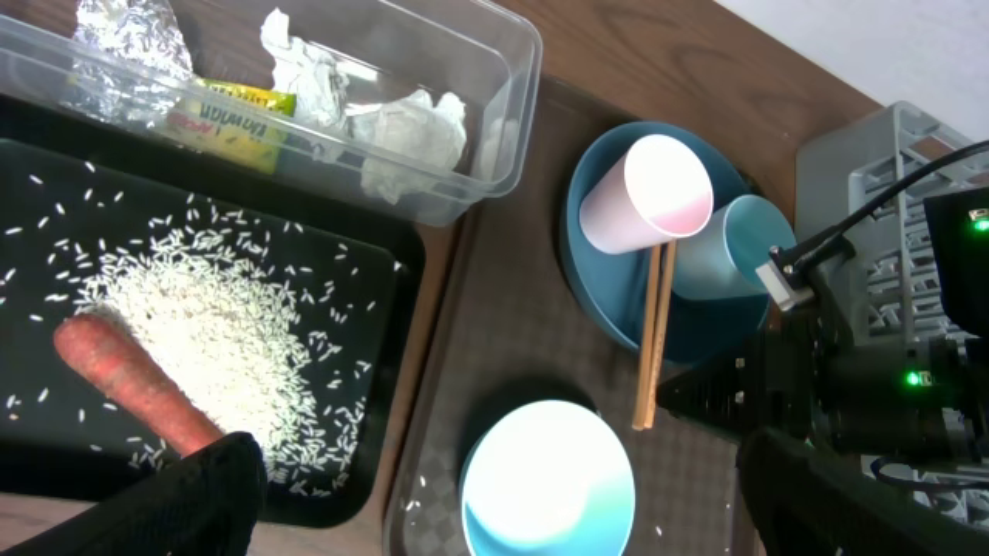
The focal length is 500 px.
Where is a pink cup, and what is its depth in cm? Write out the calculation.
Position in the image: (646, 207)
Endpoints: (606, 253), (696, 155)
Apparent size = sqrt((696 - 606)^2 + (253 - 155)^2) = 133 px
Physical size ≈ 9.8 cm
Depth = focal length * physical size / apparent size = 500 * 9.8 / 133 = 36.8 cm
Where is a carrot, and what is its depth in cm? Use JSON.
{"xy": [104, 355], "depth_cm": 26.2}
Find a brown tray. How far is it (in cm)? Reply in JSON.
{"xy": [519, 352], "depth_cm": 37.6}
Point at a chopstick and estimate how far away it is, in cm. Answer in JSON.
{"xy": [657, 306], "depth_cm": 37.6}
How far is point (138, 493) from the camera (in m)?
0.068
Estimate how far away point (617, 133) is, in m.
0.400
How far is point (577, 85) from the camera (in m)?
0.462
